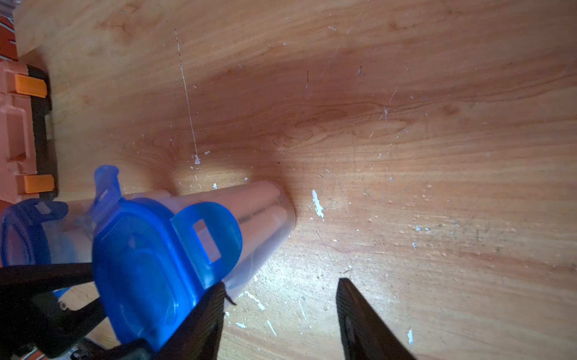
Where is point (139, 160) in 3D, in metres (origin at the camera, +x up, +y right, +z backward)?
(0.023, -0.235, -0.332)

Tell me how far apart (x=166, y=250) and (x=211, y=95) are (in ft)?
0.681

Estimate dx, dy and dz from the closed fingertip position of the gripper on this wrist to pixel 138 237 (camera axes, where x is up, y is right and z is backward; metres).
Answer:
(0.018, -0.082, -0.019)

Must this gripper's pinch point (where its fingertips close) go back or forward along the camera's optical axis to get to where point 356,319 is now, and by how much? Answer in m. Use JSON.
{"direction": "back", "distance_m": 0.025}

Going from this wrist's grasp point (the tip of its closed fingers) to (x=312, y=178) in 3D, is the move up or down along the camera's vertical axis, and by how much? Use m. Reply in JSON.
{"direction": "up", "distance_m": 0.048}

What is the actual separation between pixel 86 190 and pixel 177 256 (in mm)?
450

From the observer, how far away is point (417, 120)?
0.174 meters

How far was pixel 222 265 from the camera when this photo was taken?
0.378 ft

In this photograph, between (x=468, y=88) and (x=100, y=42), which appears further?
(x=100, y=42)

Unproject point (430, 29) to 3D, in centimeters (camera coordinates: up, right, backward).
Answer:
(11.3, 12.2, -16.6)

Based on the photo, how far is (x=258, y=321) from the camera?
255 millimetres

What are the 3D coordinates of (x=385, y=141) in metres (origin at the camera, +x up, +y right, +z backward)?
(0.029, 0.095, -0.184)

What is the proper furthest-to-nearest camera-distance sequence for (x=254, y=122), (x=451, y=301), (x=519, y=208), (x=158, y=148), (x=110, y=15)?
1. (x=110, y=15)
2. (x=158, y=148)
3. (x=254, y=122)
4. (x=451, y=301)
5. (x=519, y=208)

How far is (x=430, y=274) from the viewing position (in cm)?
17.7

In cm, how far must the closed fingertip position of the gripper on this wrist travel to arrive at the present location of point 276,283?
16.1

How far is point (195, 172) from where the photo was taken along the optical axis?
28.3 centimetres

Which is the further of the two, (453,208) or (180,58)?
(180,58)

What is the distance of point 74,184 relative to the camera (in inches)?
16.69

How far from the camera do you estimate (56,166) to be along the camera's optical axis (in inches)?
17.80

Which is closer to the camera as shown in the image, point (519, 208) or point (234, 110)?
point (519, 208)

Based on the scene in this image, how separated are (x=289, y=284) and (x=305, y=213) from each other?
82mm

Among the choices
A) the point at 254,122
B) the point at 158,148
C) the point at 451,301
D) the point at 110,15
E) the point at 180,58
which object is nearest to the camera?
the point at 451,301

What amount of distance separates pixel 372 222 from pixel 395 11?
0.576 ft

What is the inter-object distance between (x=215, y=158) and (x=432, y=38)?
0.249 metres

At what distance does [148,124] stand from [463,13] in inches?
15.30

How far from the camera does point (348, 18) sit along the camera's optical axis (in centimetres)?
19.0

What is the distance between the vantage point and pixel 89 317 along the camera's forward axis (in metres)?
0.142
